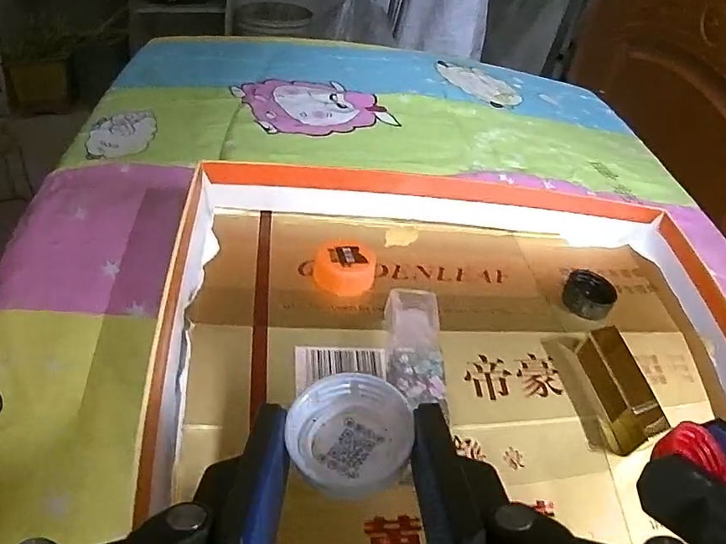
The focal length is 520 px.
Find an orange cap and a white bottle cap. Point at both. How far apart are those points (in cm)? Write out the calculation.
Orange cap: at (344, 268), depth: about 24.0 cm
White bottle cap: at (350, 442), depth: about 11.6 cm
Offset across the image: about 4.4 cm
Depth offset = 24.0 - 11.6 = 12.4 cm
Distance = sqrt(offset across the image^2 + depth offset^2) = sqrt(4.4^2 + 12.4^2) = 13.2 cm
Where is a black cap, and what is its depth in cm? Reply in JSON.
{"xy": [589, 293], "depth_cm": 25.6}
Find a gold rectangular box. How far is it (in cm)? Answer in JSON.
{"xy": [619, 388], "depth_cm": 20.6}
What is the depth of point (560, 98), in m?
0.529
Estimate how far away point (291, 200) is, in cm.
27.8
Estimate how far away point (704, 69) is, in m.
0.647
